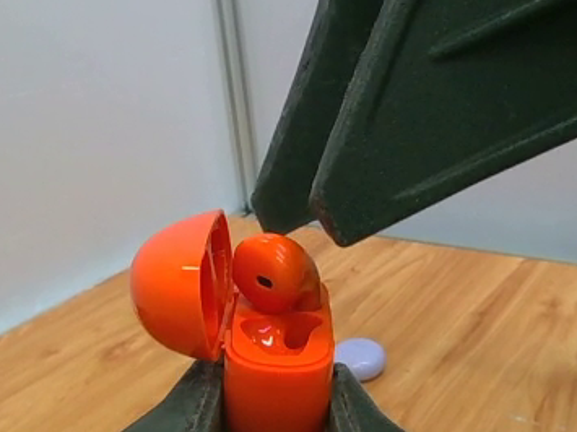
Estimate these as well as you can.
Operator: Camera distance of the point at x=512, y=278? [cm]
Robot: 68.7
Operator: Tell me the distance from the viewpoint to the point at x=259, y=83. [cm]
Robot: 99.1
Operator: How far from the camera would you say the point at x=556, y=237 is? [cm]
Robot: 80.1
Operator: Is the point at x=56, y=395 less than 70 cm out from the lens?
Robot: yep
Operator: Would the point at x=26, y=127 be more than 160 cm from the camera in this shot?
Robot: nope
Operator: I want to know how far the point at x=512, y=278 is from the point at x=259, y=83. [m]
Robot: 0.496
